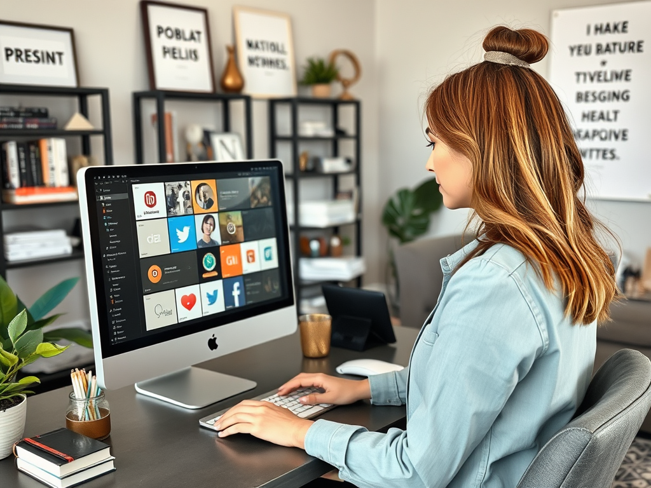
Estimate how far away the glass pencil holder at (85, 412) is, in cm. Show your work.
Opposite edges: (102, 391), (102, 440)
Actual size ≈ 8.6 cm
Apparent size = 440 - 391 = 49 px
Focal length ≈ 670 px
Depth = focal length × actual size / apparent size = 670 × 8.6 / 49 = 117.6 cm
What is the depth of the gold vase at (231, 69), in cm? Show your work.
Opposite edges: (233, 46), (226, 92)
Actual size ≈ 26.8 cm
Apparent size = √((233 - 226)² + (92 - 46)²) = 47 px
Depth = focal length × actual size / apparent size = 670 × 26.8 / 47 = 382.0 cm
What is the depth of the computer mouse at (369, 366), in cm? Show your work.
Opposite edges: (336, 367), (403, 367)
Actual size ≈ 15.5 cm
Apparent size = 403 - 336 = 67 px
Depth = focal length × actual size / apparent size = 670 × 15.5 / 67 = 155.0 cm
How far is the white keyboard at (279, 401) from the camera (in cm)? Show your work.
Opposite edges: (198, 421), (334, 405)
Actual size ≈ 27.1 cm
Apparent size = √((334 - 198)² + (421 - 405)²) = 137 px
Depth = focal length × actual size / apparent size = 670 × 27.1 / 137 = 132.5 cm
